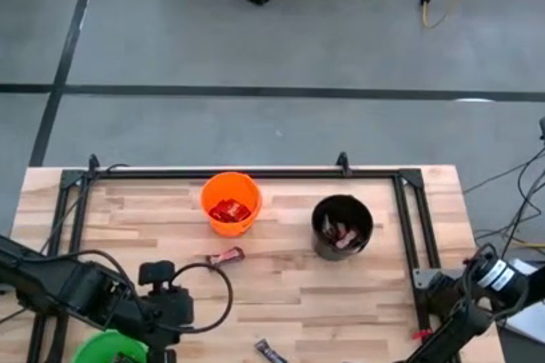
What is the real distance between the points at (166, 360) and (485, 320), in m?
0.487
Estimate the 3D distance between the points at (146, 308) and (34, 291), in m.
0.419
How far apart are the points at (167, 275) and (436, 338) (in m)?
0.442
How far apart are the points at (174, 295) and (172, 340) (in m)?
0.089
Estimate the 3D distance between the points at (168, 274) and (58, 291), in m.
0.200
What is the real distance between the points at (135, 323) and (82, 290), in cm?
8.5
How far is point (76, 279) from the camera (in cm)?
57.7
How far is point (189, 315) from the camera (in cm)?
66.3
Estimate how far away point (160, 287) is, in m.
0.740
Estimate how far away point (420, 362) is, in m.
0.678
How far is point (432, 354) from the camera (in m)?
0.667
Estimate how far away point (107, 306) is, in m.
0.590
